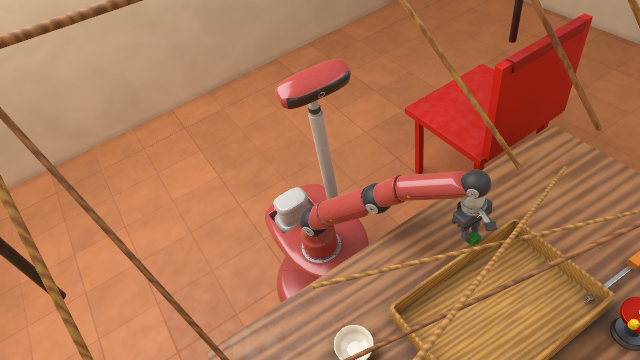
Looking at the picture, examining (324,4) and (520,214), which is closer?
(520,214)

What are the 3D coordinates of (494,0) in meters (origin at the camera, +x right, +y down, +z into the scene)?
(1.496, -1.539, 3.864)

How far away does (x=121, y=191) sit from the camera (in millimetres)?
2985

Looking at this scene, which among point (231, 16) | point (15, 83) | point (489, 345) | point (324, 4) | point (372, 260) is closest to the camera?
point (489, 345)

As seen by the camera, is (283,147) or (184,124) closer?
(283,147)

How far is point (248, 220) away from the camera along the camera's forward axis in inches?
103.98

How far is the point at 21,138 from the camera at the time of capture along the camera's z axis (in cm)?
99.7

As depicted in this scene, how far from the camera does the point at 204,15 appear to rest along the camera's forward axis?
10.668 feet

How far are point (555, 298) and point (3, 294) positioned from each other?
9.177 feet

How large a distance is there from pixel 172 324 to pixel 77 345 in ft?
4.18

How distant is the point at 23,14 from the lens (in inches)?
104.74

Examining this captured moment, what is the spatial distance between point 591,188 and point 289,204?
1.13 m

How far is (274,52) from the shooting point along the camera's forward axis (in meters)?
3.75

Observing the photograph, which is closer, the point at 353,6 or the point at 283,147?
the point at 283,147

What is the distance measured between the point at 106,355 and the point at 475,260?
1.83 m

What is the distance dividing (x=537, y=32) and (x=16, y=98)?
3.70 metres

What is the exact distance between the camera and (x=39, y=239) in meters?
2.81

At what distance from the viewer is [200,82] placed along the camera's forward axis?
11.600 ft

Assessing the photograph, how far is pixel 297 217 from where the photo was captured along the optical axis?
1.98 m

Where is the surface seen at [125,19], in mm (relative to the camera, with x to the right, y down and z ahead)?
(-1286, -1061, 2979)

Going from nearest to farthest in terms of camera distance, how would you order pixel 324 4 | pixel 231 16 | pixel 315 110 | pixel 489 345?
pixel 489 345
pixel 315 110
pixel 231 16
pixel 324 4

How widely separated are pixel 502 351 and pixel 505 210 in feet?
1.62

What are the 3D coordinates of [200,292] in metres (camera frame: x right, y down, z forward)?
(-0.626, 0.589, 2.361)
